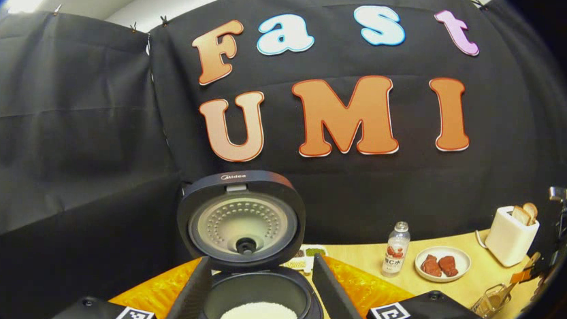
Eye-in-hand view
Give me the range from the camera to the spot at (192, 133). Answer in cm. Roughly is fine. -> about 101cm
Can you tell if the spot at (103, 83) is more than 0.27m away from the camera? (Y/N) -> Y
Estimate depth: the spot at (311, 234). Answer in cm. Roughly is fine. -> about 87cm
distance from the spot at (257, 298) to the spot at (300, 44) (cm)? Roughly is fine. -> about 96cm
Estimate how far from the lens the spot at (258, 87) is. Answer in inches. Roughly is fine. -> about 33in
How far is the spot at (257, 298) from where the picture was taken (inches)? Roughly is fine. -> about 16in
